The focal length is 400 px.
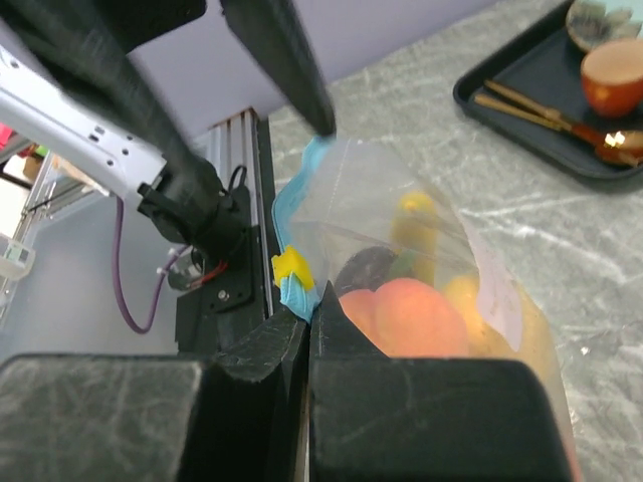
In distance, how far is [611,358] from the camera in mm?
299

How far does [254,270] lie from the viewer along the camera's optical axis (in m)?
0.49

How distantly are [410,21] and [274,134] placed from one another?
282mm

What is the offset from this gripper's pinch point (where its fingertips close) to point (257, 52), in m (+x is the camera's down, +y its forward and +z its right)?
(-0.077, -0.025, -0.017)

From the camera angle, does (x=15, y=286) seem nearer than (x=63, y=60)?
No

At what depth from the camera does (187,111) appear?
0.70 metres

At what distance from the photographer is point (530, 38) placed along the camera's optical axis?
19.82 inches

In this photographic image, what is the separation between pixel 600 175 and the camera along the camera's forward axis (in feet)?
1.17

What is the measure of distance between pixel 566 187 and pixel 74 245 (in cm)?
76.6

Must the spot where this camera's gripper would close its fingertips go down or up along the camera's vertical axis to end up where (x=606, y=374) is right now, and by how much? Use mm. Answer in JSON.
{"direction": "down", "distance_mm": 84}

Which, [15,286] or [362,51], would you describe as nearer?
[362,51]

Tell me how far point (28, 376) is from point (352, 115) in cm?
59.2

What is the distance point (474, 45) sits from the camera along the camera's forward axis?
56.1cm

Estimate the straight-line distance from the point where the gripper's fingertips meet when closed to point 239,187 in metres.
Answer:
0.47

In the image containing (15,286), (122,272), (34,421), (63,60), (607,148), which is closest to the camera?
(34,421)

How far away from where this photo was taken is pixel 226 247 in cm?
49.7

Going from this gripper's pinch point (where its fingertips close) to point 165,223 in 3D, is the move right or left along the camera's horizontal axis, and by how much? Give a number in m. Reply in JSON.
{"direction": "left", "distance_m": 0.170}

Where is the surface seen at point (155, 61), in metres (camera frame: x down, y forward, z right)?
(-0.278, 0.616, -0.273)

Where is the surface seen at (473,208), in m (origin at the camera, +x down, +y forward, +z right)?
(-0.032, 0.419, 0.154)

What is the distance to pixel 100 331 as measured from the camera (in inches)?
21.71

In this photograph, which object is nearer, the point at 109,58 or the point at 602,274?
the point at 109,58

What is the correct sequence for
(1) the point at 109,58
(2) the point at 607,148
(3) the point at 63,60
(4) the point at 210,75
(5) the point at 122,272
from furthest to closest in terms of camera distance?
(4) the point at 210,75, (5) the point at 122,272, (2) the point at 607,148, (3) the point at 63,60, (1) the point at 109,58

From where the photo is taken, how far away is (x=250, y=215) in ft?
1.81

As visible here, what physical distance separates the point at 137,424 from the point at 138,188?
41.8 cm

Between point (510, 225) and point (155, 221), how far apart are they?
370 millimetres

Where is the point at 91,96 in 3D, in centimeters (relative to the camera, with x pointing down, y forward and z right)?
(-4.6, 12.8, -7.7)
